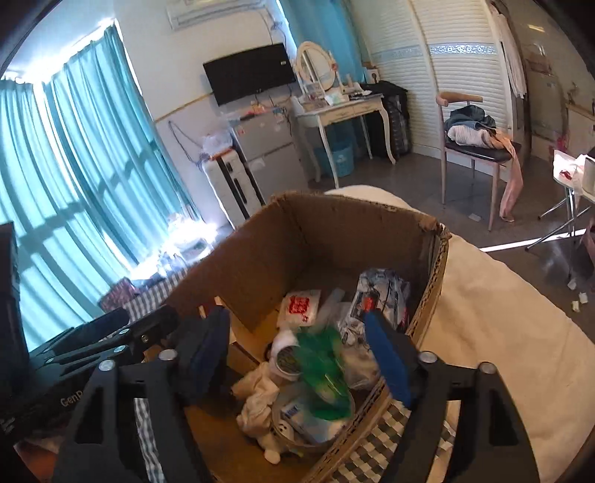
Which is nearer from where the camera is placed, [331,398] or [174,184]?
[331,398]

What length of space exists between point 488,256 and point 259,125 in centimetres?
155.1

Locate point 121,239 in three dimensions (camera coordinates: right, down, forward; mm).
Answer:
(-1640, -92, 1694)

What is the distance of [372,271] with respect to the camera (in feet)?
0.842

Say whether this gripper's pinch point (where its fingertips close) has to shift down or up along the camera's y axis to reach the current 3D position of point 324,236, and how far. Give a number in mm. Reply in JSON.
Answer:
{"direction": "up", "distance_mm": 54}

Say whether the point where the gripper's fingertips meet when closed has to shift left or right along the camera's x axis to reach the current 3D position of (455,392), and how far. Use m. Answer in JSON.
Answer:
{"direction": "right", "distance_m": 0.056}

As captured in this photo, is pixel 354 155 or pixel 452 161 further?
pixel 354 155

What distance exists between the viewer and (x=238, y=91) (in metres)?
1.474

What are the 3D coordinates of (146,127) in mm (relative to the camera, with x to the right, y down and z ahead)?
(-1231, -1002, 1391)

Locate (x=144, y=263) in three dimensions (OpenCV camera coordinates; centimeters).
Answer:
(-145.7, 13.0, 185.3)

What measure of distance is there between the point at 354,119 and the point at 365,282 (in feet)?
7.233

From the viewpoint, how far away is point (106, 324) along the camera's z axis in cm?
14.7

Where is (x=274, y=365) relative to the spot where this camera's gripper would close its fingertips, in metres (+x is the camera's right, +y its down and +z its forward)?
(-0.023, 0.077, 0.075)

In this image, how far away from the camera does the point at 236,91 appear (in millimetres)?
1466

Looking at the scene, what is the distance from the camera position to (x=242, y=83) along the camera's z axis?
144.5 cm

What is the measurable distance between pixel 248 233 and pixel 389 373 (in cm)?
23.8

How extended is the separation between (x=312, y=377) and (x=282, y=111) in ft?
5.538

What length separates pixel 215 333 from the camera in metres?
0.093

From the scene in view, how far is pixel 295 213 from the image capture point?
315 millimetres

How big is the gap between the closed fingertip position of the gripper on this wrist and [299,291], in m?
0.227

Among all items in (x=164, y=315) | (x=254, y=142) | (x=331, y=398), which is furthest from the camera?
(x=254, y=142)

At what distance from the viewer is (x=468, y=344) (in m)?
0.206

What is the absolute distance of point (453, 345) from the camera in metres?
0.216

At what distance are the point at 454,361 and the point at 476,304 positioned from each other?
0.089 metres

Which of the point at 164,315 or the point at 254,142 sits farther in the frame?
the point at 254,142

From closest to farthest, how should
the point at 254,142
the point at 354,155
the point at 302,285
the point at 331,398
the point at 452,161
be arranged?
the point at 331,398 → the point at 302,285 → the point at 254,142 → the point at 452,161 → the point at 354,155

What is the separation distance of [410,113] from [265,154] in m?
1.509
